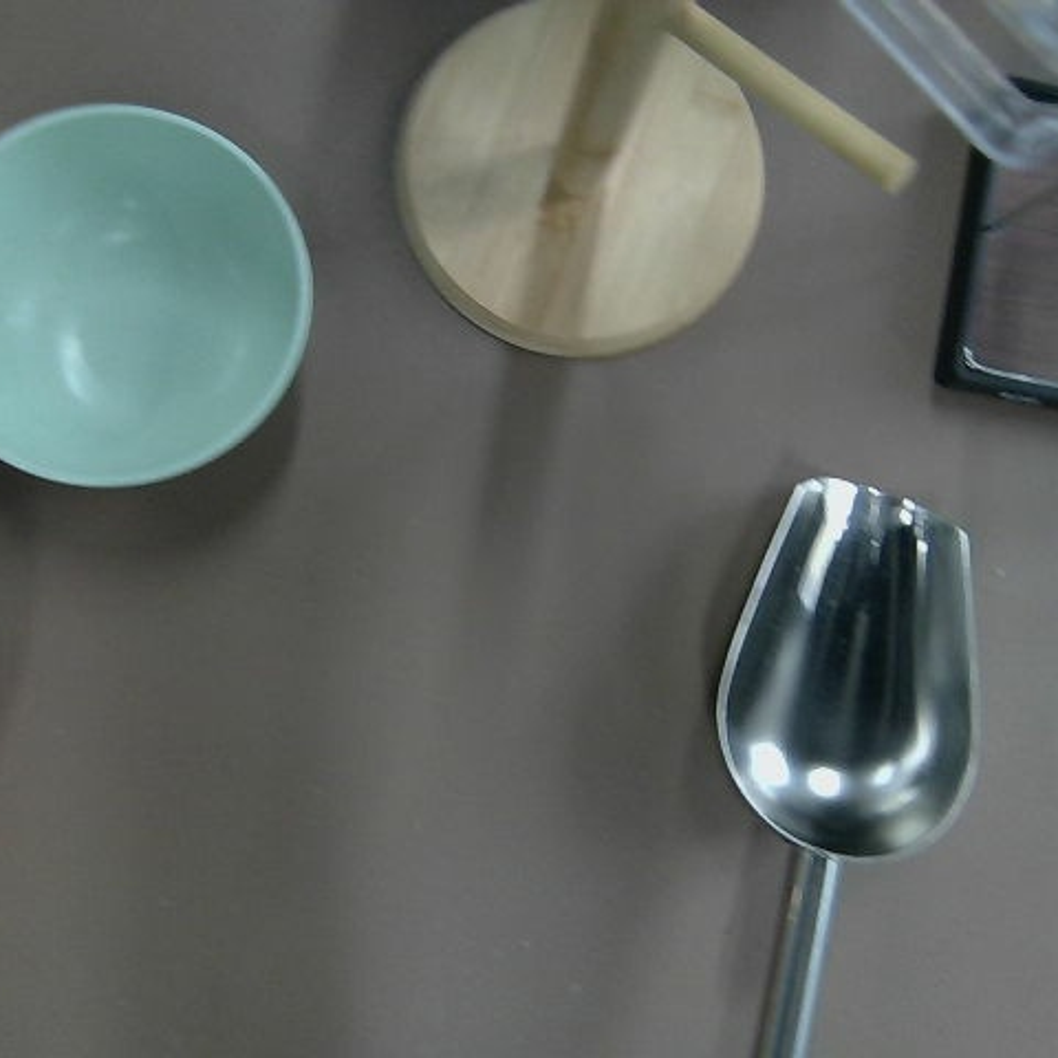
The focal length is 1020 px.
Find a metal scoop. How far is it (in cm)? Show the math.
Pixel: (849, 688)
Opposite edges: (730, 768), (973, 768)
Apparent span = 973 - 730 = 243 px
Actual span ≈ 9.0 cm
Distance from the camera = focal length × actual span / apparent span = 1020 × 9.0 / 243 = 37.8 cm
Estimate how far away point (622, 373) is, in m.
0.416
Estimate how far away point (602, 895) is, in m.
0.400
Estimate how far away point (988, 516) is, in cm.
42.2
